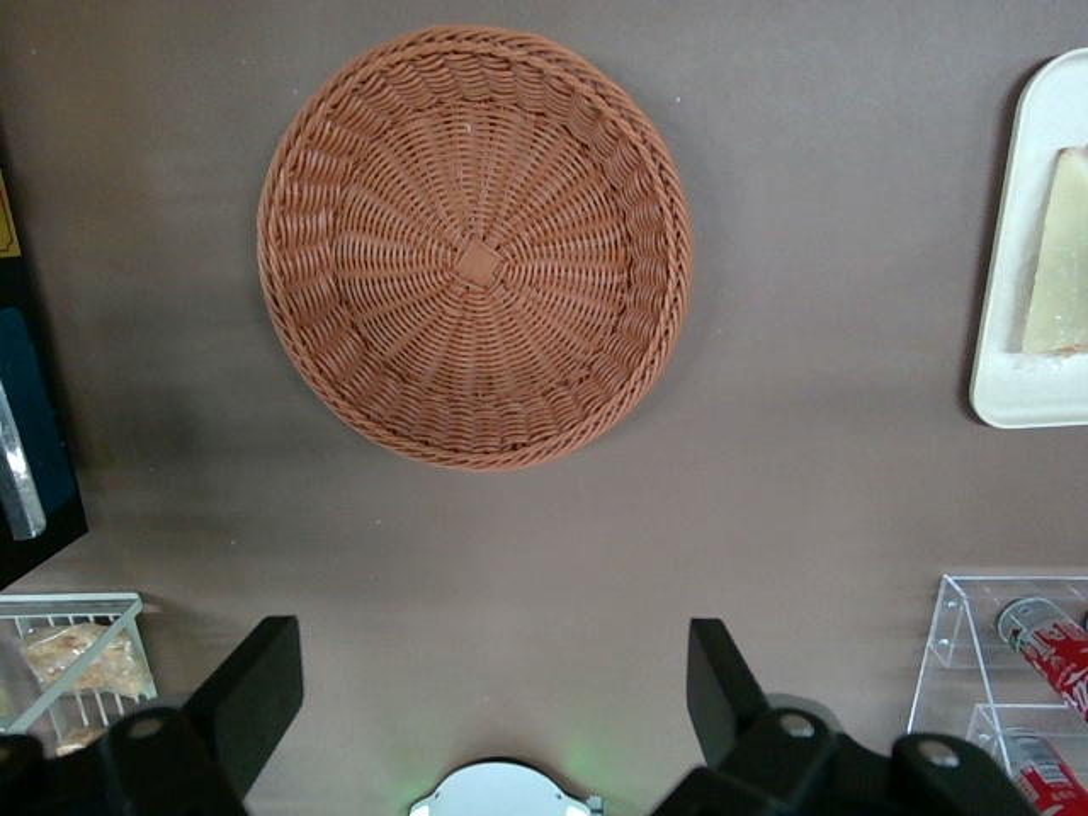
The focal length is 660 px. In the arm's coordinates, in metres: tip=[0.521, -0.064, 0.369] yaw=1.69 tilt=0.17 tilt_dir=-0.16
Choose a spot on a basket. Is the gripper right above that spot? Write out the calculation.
Basket: pixel (475, 266)
Where the gripper would land: (550, 336)
Error right in the image ≈ -0.055 m
Error up in the image ≈ 0.054 m
Image right, in the arm's axes = (cos(yaw), sin(yaw)) = (cos(1.69), sin(1.69)) = (-0.119, 0.993)
Image up, in the arm's axes = (-sin(yaw), cos(yaw)) = (-0.993, -0.119)
Move = error right * image right + error up * image up = -0.055 * (-0.119, 0.993) + 0.054 * (-0.993, -0.119) = (-0.047, -0.061) m
New position = tip + move = (0.521, -0.064) + (-0.047, -0.061) = (0.474, -0.125) m
Distance to move = sqrt((-0.047)^2 + (-0.061)^2) = 0.077 m
Lined up (within 0.02 m)? 0.077 >= 0.02, so no
